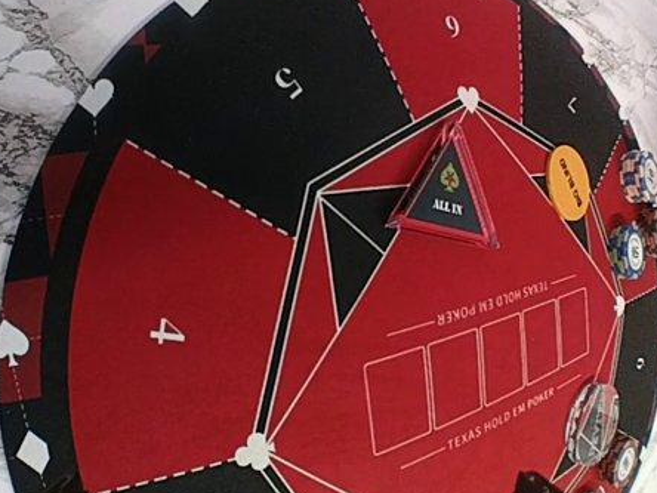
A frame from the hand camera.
distance from camera to the spot at <114, 296>? Answer: roughly 0.168 m
whether the spot at <463, 99> is farther from the viewer than the spot at <639, 213> Answer: no
Which sits further from the lens, the spot at <607, 191> or the spot at <82, 310>? Answer: the spot at <607, 191>
How far off is the spot at <641, 105> from whoever took this picture? Answer: roughly 0.385 m
How far back from the lens is the spot at <594, 11>? Answer: roughly 0.357 m
